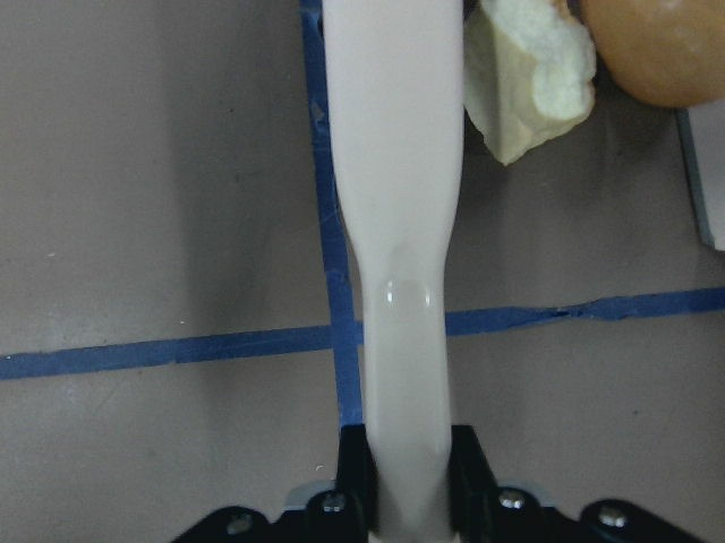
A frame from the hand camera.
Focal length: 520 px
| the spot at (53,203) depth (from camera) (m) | 0.212 |
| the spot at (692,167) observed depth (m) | 0.224 |
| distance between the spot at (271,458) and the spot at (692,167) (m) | 0.217 |
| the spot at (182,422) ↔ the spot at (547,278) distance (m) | 0.163 |
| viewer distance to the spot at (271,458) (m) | 0.217 |
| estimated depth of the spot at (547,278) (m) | 0.222 |
